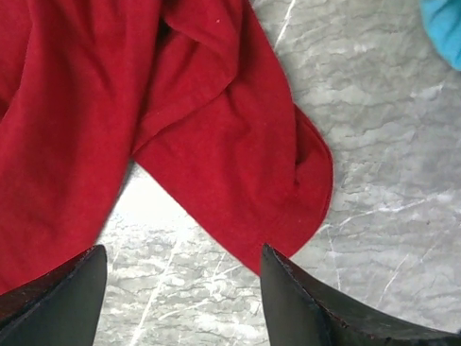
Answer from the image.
1. Relative to the gripper, how far over to the left or right is the red cloth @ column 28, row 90, in centimeters? Number only. Positive means left.
+9.1
2. What's the approach-axis offset to the red cloth from the fingertips, in centimeters? Number only.
10.7
